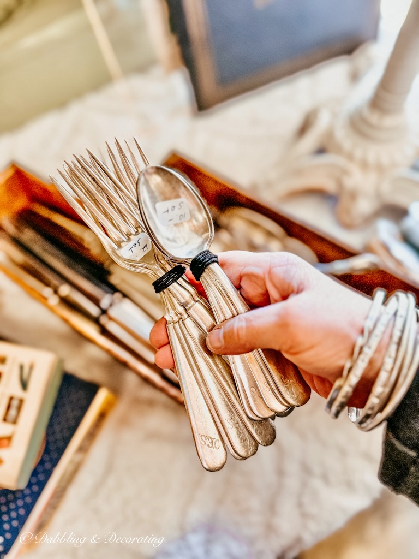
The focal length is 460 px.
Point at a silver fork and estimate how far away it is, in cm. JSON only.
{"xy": [179, 301], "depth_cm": 24.1}
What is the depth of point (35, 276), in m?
0.315
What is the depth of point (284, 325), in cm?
21.0
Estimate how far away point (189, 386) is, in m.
0.235
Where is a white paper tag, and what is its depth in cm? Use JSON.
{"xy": [173, 211], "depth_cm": 24.0}
